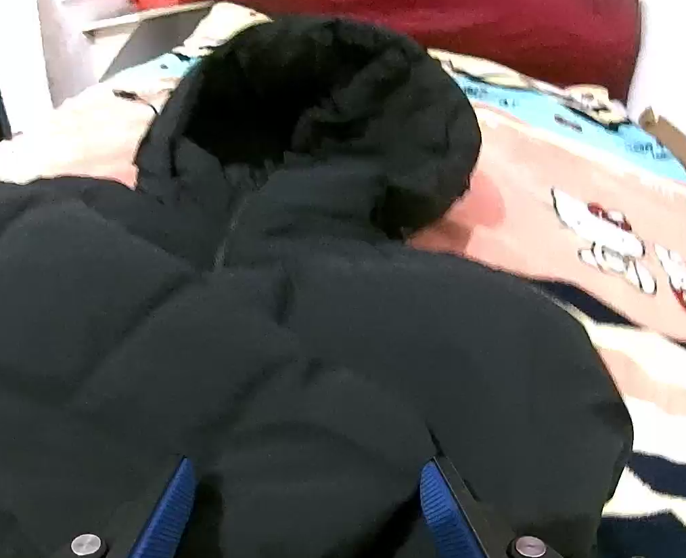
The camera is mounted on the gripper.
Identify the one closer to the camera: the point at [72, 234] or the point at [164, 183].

The point at [72, 234] is nearer.

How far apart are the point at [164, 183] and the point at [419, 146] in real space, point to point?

It comes to 9.2 in.

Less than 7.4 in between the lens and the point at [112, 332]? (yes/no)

yes

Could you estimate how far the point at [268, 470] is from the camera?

4.5 in or so.

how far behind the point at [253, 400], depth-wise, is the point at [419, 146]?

9.8 in more distance.

